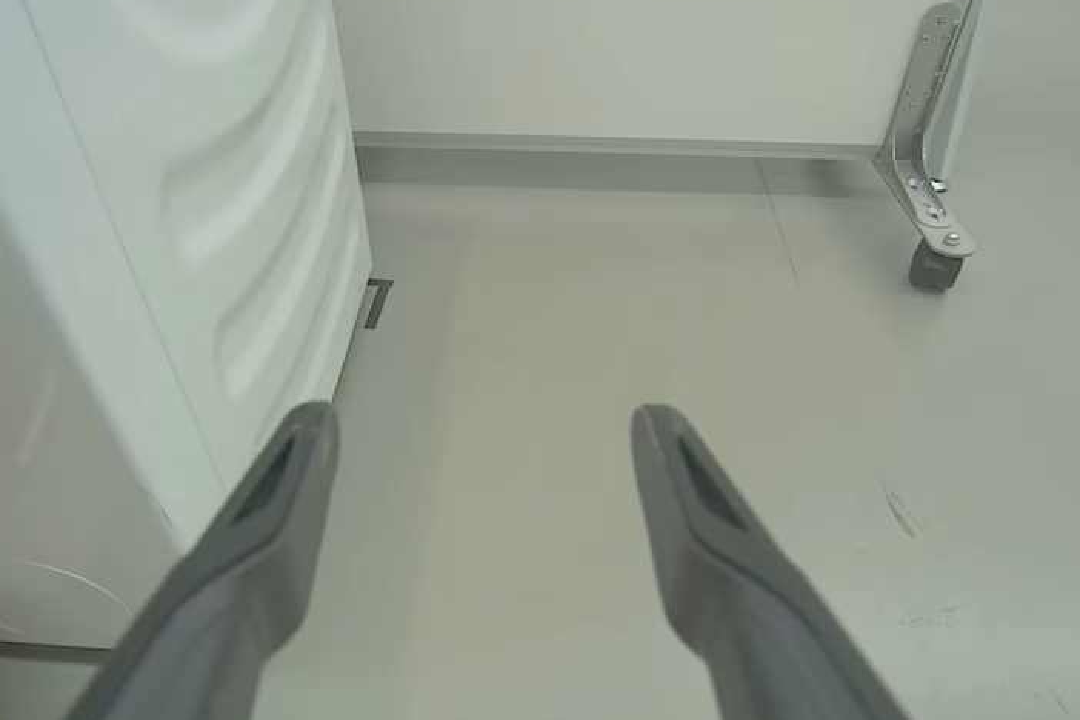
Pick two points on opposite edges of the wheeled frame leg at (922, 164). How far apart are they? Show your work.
Real size ≈ 25.2 cm
Endpoints: (916, 40), (928, 289)
Size in pixels = √((928 − 916)² + (289 − 40)²) = 249 px
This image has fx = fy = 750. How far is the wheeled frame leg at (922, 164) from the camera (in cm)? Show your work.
Distance = focal length × real size / size in pixels = 750 × 25.2 / 249 = 75.9 cm
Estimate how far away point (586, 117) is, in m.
0.83
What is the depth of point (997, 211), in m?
0.85
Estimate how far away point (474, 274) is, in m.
0.82
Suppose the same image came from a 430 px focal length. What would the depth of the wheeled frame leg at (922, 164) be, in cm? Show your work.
Distance = focal length × real size / size in pixels = 430 × 25.2 / 249 = 43.5 cm
